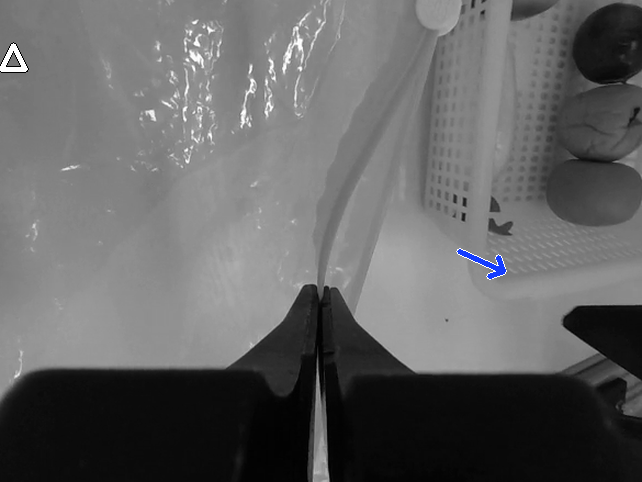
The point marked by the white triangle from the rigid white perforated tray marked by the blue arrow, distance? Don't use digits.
thirty-three centimetres
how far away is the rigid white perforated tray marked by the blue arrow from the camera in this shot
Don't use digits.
thirty-one centimetres
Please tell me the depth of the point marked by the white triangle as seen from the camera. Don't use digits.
twenty-three centimetres
